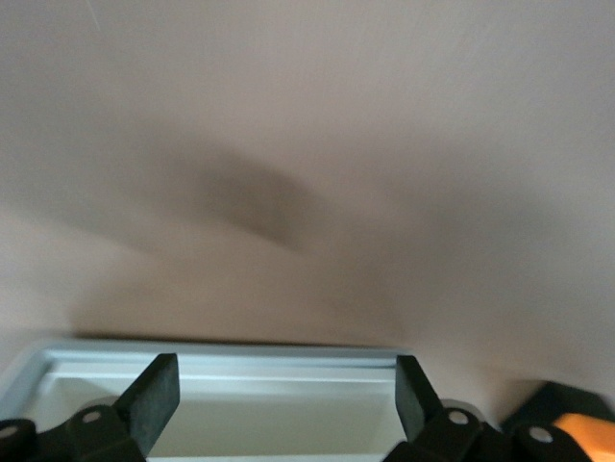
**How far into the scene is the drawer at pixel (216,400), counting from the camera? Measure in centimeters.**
27.7 cm

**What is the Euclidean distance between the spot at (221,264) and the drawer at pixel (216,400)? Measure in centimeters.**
10.8 cm

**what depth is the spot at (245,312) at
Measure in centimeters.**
27.3 cm

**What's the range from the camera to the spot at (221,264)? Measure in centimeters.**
25.0 cm

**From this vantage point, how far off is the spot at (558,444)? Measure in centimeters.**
9.2 cm

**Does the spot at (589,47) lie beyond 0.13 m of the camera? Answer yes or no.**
yes

